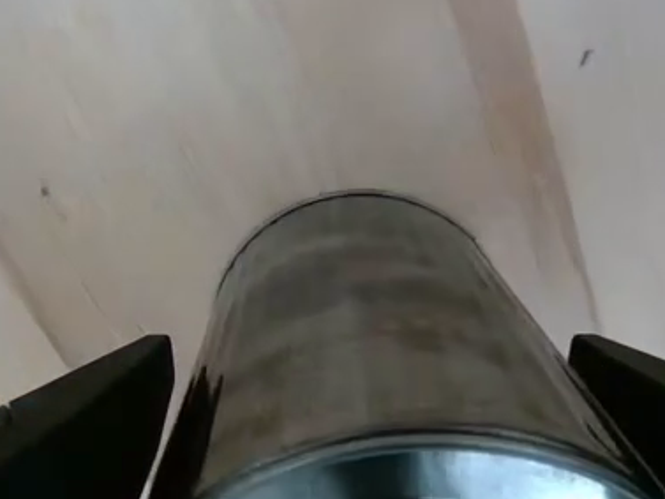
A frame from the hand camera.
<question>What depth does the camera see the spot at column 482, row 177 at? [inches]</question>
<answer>The camera is 5.4 in from the spot at column 482, row 177.</answer>
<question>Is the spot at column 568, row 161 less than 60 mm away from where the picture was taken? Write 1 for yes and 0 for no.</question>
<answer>0</answer>
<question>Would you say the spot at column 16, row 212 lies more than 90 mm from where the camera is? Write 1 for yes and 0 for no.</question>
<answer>1</answer>
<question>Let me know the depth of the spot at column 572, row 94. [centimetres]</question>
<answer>13.1 cm, roughly.</answer>
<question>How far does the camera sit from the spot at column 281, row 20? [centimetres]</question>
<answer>Close to 12.3 cm.</answer>
